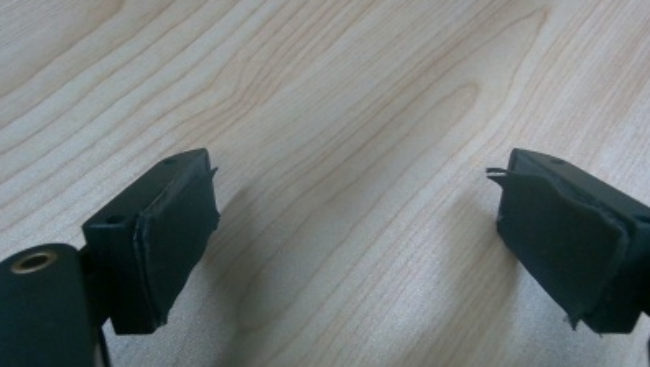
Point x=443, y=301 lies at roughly four inches from the camera.
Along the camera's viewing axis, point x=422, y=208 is four inches out.
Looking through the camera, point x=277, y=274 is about four inches away.
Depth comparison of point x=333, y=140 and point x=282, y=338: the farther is point x=333, y=140.
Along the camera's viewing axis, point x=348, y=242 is four inches out.
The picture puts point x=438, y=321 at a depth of four inches.
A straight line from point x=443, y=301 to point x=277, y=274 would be two inches long.
